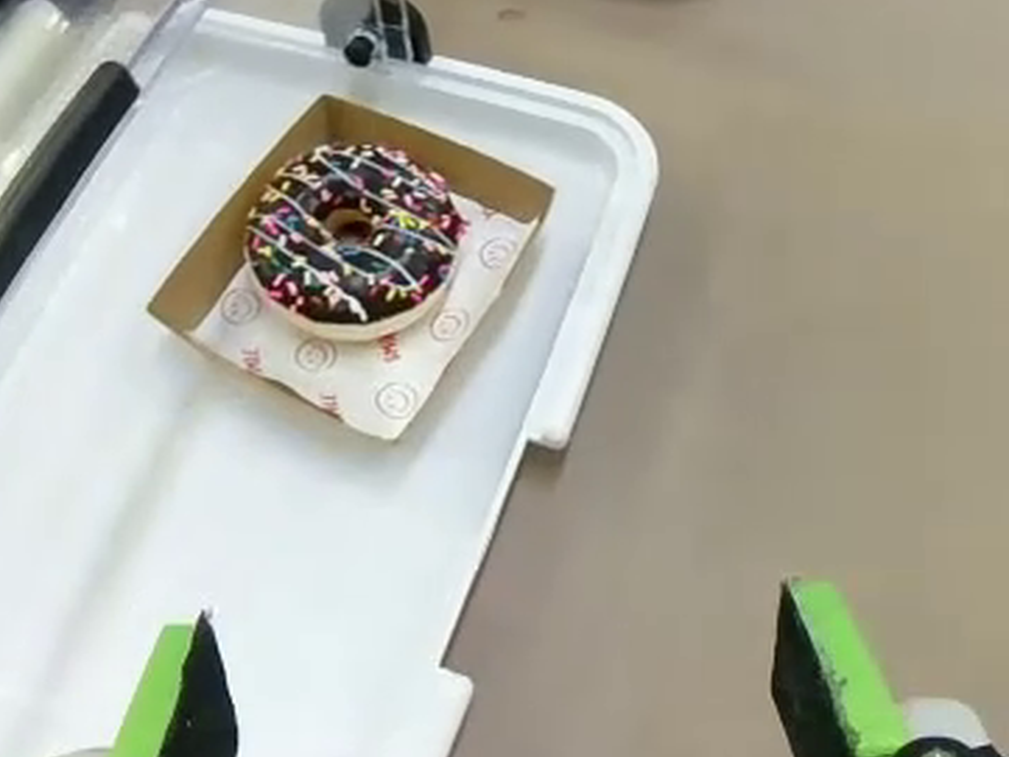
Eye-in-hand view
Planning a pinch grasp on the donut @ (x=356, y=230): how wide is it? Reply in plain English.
Roughly 9.2 cm.
